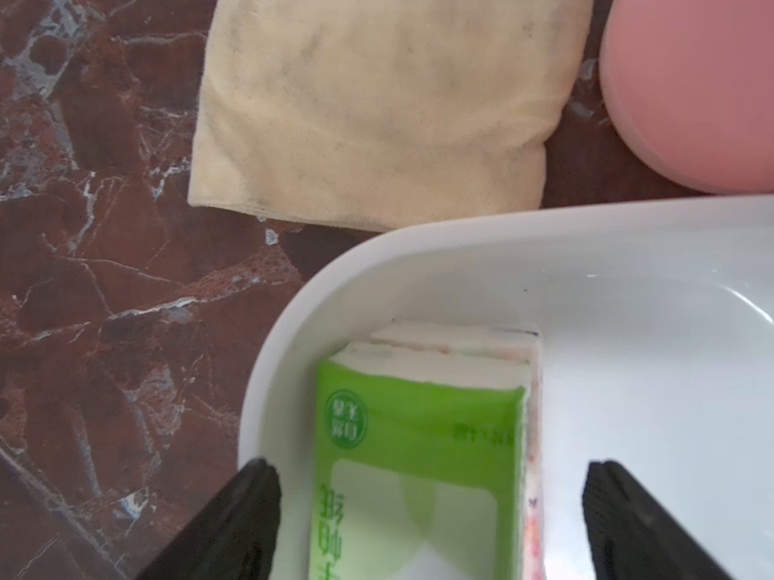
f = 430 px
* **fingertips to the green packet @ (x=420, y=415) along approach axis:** 0.007 metres.
